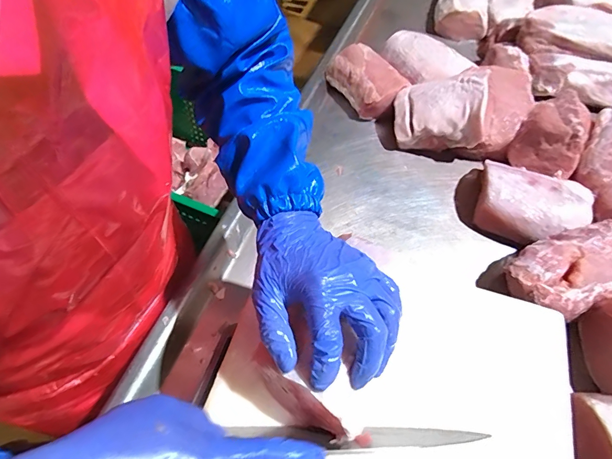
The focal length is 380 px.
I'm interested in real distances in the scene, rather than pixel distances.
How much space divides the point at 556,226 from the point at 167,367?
0.57 metres

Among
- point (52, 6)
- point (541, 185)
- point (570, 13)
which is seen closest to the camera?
point (52, 6)

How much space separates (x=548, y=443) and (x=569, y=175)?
0.42m

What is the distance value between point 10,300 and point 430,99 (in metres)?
0.65

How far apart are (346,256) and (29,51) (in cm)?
23.9

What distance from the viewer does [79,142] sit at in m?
0.19

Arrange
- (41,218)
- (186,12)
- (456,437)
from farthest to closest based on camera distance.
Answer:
1. (456,437)
2. (186,12)
3. (41,218)

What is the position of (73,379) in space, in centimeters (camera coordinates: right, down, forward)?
(-26.3, 17.0, 40.9)

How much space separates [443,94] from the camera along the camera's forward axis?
66.0cm

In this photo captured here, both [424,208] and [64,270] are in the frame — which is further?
[424,208]

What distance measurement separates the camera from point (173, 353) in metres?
0.48

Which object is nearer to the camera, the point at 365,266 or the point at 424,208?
the point at 365,266

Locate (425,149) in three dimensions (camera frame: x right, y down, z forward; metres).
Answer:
(0.208, -0.142, 0.691)

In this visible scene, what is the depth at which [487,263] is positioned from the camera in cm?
58.5

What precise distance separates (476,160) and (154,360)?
611 millimetres

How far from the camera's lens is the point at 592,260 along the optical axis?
523mm

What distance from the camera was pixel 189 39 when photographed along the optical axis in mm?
302

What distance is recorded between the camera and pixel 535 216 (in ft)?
1.89

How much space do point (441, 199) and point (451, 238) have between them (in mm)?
75

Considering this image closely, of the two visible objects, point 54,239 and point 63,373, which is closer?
point 54,239

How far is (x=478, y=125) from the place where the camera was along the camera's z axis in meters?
0.62

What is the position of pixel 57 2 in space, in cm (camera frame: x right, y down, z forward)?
(-10.9, -10.0, 15.8)

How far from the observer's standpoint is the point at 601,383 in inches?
19.10
